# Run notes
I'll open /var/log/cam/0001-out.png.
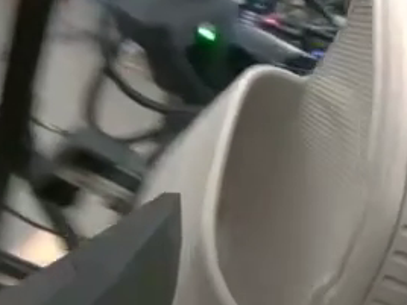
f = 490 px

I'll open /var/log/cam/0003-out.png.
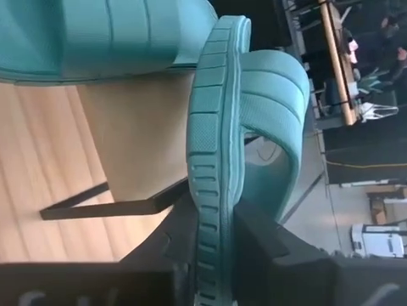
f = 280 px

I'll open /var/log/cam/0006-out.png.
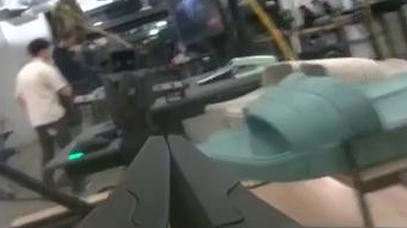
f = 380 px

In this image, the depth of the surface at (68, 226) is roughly 74 cm.
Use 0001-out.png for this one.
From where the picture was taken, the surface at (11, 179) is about 62 cm away.
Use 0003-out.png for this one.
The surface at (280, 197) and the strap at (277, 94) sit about 5 cm from each other.
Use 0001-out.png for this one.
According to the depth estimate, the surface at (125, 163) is 27 cm from the camera.
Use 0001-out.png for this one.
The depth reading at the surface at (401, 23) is 10 cm.
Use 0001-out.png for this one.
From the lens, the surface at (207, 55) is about 31 cm away.
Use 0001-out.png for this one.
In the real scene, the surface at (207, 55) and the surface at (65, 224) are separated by 39 cm, point to point.
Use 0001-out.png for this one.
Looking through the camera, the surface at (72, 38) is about 473 cm away.
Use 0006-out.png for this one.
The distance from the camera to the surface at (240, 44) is 133 cm.
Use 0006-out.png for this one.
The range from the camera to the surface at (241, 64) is 117 cm.
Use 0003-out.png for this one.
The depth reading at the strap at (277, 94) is 12 cm.
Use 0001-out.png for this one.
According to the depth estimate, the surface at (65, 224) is 63 cm from the camera.
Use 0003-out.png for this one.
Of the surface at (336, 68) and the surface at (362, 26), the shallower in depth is the surface at (336, 68).
